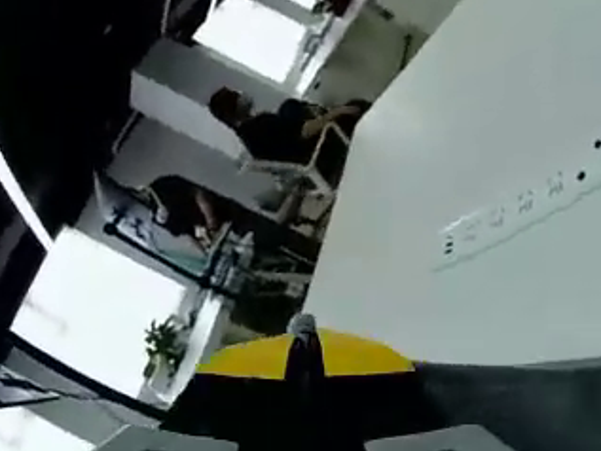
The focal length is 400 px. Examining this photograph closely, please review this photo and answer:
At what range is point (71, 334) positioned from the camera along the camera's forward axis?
397.2 centimetres

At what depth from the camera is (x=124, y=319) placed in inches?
166.78

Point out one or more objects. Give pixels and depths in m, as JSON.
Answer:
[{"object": "power strip", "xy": [537, 196], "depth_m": 0.351}]

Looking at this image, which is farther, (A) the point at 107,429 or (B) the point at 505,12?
(A) the point at 107,429

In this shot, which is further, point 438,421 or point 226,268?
point 226,268

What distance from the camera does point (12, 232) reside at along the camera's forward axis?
343.9 centimetres

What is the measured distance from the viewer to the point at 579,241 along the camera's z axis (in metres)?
0.279

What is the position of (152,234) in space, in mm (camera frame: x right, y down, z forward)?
(-741, 61, 1932)

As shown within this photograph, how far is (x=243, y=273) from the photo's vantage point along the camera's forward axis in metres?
2.307

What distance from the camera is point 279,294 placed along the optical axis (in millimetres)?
2568

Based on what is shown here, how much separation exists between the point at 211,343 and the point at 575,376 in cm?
210.6

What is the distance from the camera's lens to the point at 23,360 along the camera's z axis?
3.579 metres

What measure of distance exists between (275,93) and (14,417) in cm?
502.5

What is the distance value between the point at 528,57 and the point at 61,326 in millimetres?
4881

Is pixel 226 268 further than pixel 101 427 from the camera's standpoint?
No

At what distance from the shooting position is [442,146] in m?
0.589

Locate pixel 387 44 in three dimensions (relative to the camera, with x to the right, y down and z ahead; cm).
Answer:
(73.4, -147.3, 300.8)

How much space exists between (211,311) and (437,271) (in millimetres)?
2236
